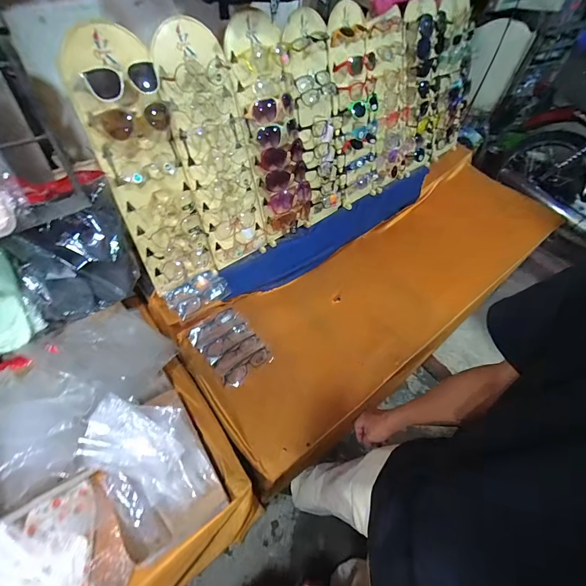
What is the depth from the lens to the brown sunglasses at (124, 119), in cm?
62.8
